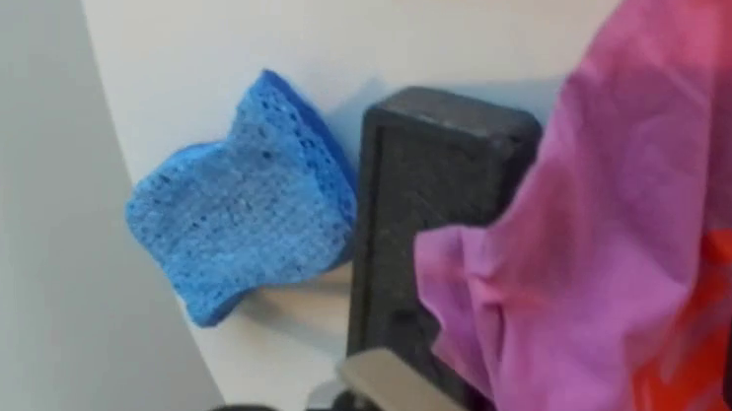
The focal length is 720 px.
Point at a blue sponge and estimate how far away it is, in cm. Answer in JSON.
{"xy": [244, 207], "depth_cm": 27.4}
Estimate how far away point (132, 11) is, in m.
0.289
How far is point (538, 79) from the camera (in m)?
0.220
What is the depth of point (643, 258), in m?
0.181
